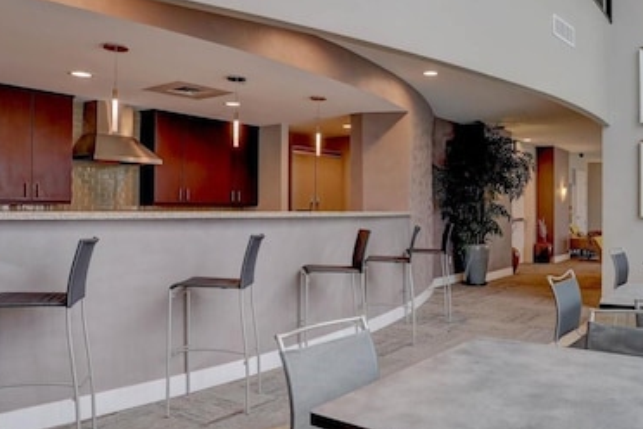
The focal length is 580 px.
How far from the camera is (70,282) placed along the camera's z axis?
9.83ft

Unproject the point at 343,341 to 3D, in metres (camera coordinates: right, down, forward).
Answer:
(0.08, 0.41, 1.90)

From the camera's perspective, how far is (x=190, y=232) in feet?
13.4

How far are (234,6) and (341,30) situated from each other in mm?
724

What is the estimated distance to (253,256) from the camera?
374 cm

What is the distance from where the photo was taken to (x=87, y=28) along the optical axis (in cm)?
407

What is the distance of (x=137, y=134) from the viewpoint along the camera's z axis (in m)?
7.53

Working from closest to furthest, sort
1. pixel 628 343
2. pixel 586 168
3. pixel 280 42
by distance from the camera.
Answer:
pixel 628 343 < pixel 280 42 < pixel 586 168

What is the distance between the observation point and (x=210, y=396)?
155 inches

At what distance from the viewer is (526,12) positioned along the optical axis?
16.3ft

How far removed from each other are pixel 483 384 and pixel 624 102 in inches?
239

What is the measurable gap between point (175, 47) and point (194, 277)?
1.73m

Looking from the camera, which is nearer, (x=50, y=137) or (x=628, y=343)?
(x=628, y=343)

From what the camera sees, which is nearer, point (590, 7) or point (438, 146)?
point (590, 7)

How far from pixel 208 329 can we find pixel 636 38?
5749 mm

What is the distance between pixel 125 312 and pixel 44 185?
10.8ft

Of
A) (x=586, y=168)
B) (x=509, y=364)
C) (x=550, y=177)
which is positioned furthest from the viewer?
(x=586, y=168)

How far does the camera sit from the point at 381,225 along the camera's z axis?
5.87 metres

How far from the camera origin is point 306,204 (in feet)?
32.5

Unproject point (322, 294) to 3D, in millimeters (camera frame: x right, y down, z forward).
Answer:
(27, 692, 5046)

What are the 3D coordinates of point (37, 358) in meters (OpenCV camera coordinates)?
(-1.53, 0.79, 3.45)

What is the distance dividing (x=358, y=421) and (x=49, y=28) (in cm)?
377

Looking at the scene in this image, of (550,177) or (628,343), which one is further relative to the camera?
(550,177)
